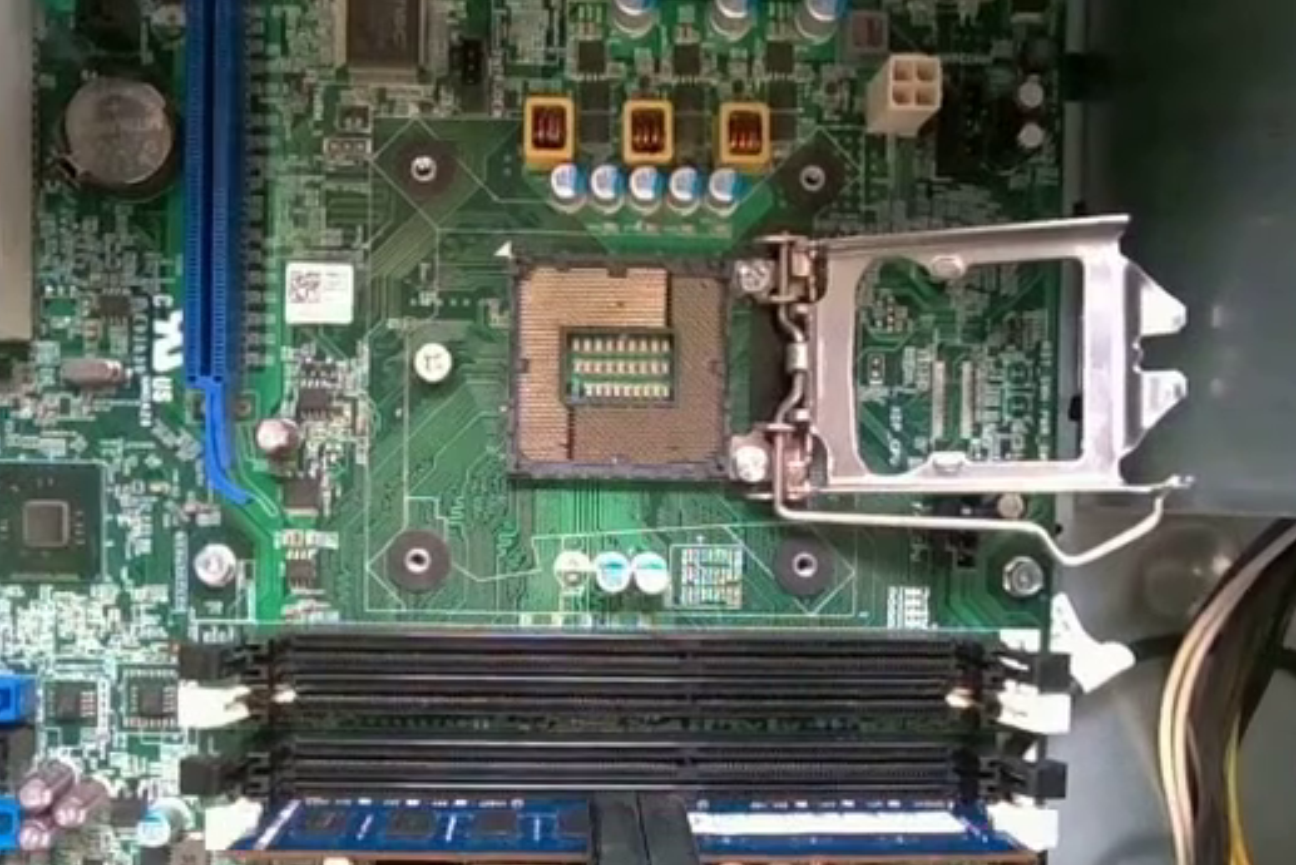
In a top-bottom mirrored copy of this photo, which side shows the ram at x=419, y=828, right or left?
left
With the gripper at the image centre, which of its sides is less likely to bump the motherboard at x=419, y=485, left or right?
right
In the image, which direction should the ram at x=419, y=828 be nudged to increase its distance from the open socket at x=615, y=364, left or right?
left
